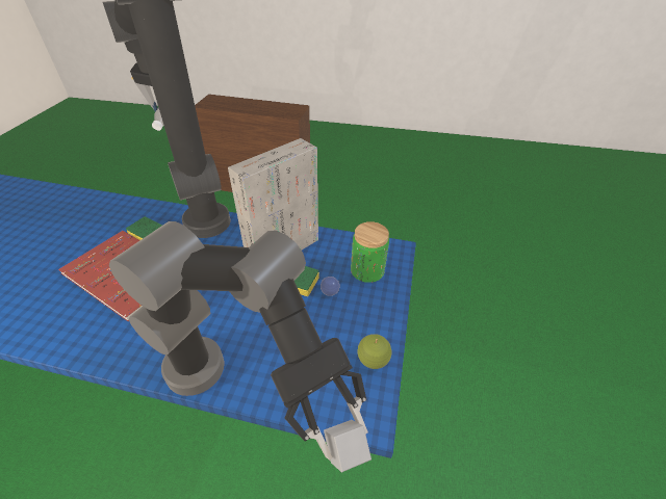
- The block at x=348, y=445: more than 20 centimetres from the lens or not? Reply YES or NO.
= YES.
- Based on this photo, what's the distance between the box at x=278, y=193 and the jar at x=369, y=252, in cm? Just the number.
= 22.9
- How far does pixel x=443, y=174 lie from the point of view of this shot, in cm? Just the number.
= 280.1
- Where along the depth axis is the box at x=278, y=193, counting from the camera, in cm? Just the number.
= 78.8
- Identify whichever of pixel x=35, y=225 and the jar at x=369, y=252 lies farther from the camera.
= pixel x=35, y=225
